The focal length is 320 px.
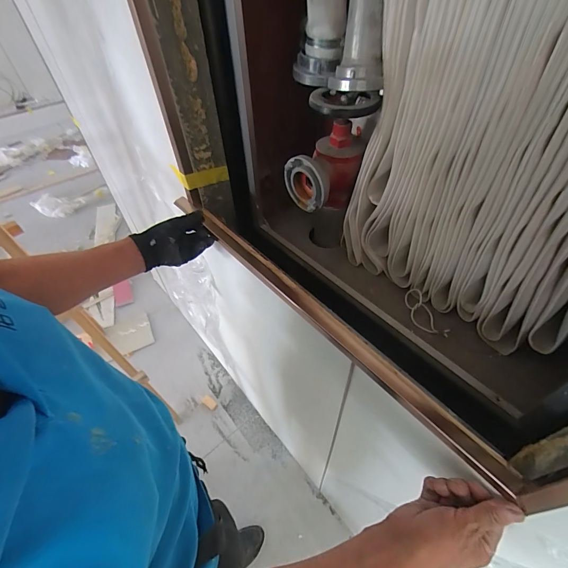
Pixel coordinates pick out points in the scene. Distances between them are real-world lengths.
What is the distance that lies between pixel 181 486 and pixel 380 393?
0.268m

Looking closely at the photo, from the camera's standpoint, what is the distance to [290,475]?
3.918ft

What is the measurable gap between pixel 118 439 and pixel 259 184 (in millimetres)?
606

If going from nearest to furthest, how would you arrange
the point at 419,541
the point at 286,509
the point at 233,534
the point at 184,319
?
1. the point at 419,541
2. the point at 233,534
3. the point at 286,509
4. the point at 184,319

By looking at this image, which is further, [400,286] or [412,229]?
[400,286]

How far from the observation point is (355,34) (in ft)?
1.563

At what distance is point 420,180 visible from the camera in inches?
19.87

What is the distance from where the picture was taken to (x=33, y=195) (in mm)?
2281

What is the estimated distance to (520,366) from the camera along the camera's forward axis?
0.496 m

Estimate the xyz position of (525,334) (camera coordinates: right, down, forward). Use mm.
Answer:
(373, 78, 488)

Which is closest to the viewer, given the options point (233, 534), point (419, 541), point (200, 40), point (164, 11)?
point (419, 541)

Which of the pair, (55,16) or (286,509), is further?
(286,509)

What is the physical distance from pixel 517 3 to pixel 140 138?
645 millimetres

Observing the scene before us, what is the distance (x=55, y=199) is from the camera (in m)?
2.253

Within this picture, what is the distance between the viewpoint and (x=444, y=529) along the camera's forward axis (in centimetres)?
31.7

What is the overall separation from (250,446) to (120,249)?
3.471ft

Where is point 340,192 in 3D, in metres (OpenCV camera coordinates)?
(0.113, -0.183, 0.628)

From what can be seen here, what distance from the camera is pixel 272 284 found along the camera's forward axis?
0.517 metres

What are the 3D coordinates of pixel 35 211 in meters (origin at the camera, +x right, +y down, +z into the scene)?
(-1.716, -0.504, 2.185)

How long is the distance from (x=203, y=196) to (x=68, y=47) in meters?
0.514

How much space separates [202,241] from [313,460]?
33.84 inches

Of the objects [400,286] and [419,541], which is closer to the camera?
[419,541]

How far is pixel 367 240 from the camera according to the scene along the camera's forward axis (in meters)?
0.628
